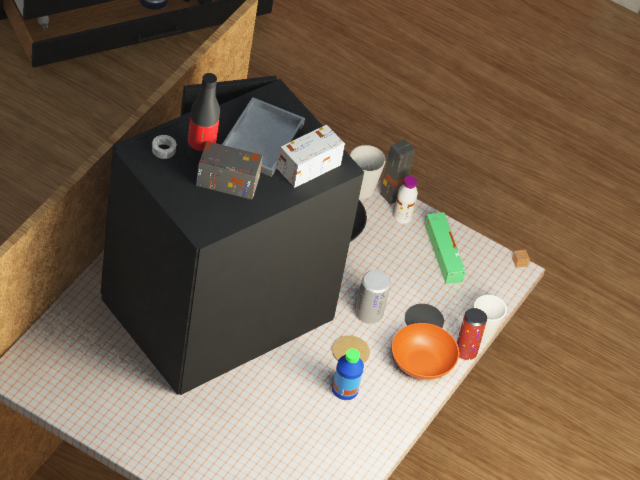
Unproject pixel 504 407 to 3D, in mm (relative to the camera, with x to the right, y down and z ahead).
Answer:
(479, 435, 6236)

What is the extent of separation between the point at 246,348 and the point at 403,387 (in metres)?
0.37

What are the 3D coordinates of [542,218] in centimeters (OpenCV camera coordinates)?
(61.9, -6.0, 668.1)

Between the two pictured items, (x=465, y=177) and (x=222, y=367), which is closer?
(x=222, y=367)

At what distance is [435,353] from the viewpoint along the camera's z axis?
5481mm

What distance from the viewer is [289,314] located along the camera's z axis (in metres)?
5.37

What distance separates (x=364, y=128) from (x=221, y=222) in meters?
1.88

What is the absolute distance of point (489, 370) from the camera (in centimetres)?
630.9

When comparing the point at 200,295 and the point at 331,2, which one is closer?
the point at 200,295

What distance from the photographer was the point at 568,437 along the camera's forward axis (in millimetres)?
6198

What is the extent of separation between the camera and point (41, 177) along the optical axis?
655.0cm

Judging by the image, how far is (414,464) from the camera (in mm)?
6083

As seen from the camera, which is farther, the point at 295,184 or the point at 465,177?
the point at 465,177

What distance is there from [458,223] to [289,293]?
0.62 m

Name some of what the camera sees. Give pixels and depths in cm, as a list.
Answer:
- can [471, 333]: 540.7 cm
- coaster [424, 315]: 555.0 cm

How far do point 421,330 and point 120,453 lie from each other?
76.7cm

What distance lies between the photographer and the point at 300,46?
7.00 metres

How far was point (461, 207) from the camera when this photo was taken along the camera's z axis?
6.67m
